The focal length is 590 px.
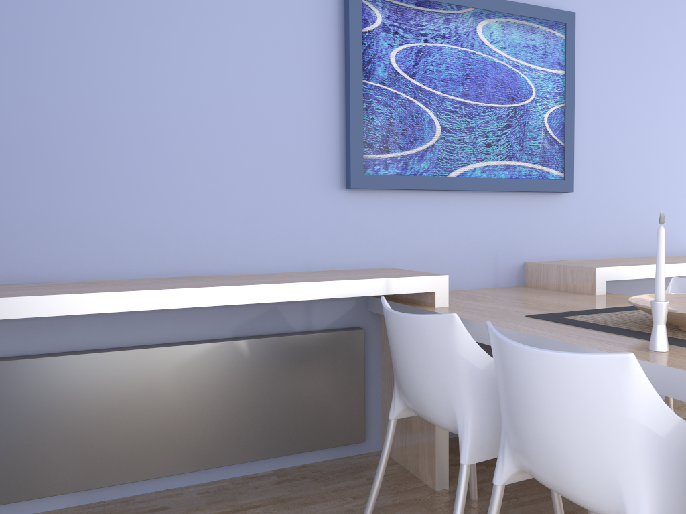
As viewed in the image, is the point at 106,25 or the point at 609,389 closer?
the point at 609,389

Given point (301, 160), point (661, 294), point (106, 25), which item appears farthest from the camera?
point (301, 160)

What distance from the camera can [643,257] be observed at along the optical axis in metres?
3.33

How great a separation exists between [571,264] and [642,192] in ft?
2.81

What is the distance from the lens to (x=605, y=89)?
3185 millimetres

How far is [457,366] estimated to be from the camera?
1.66 m

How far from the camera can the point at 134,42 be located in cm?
223

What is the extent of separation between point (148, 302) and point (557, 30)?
7.77ft

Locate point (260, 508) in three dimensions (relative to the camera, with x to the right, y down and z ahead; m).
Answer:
(-0.30, 0.92, 2.18)

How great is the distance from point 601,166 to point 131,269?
8.02ft

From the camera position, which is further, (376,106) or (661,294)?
(376,106)

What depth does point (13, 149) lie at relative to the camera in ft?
6.83

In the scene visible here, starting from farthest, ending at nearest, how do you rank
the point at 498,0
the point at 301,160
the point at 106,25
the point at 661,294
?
the point at 498,0 > the point at 301,160 > the point at 106,25 > the point at 661,294

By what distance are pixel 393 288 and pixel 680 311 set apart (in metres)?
0.94

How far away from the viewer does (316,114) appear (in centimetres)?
253

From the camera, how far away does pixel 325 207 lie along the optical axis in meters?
2.57

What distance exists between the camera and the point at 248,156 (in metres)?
2.42

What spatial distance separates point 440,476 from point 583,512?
0.52 meters

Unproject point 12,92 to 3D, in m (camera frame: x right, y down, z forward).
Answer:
(-1.15, -0.58, 2.07)

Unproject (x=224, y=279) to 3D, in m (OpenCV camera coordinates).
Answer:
(-0.44, 0.08, 2.20)

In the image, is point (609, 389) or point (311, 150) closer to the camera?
point (609, 389)

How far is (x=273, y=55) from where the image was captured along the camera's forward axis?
2.44m

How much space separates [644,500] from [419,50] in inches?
80.8
